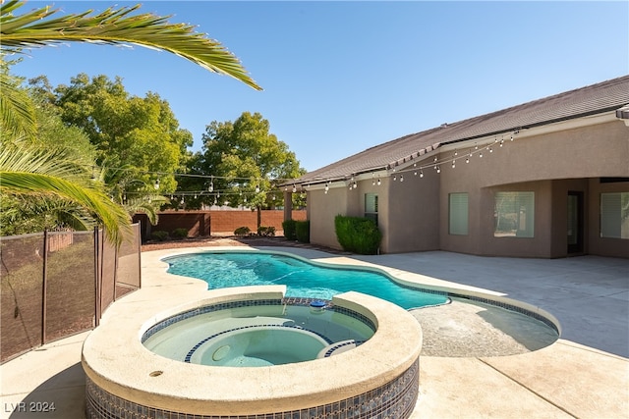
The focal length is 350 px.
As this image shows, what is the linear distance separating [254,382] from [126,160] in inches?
762

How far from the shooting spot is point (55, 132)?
11.4m

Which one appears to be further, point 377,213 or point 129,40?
point 377,213

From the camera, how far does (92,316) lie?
22.2 ft

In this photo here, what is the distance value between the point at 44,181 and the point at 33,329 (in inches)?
145

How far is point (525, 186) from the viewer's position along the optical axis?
50.1ft

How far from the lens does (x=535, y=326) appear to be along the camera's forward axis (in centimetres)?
724

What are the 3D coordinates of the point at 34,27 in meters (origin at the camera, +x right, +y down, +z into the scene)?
(-2.33, -1.52, 2.95)

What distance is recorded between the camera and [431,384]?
4.58 metres

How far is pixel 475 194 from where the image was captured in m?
15.5

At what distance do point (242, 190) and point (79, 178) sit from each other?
21278 mm

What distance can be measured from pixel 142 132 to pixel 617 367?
818 inches

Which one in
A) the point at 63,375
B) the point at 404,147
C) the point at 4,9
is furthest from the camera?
the point at 404,147

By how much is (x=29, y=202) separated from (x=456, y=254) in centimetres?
1497

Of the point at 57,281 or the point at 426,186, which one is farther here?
the point at 426,186

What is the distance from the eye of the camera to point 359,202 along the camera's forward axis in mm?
18141

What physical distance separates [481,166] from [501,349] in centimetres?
1091

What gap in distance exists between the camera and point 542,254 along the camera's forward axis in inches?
591

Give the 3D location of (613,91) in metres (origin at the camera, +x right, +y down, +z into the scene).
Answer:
(11.17, -4.40, 13.22)

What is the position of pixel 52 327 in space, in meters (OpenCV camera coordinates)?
(-4.44, 2.00, 6.00)

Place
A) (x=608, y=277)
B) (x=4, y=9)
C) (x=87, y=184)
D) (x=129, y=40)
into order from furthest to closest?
(x=608, y=277) > (x=87, y=184) > (x=129, y=40) > (x=4, y=9)

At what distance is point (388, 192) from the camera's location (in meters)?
15.8

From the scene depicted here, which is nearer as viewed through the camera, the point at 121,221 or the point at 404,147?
the point at 121,221
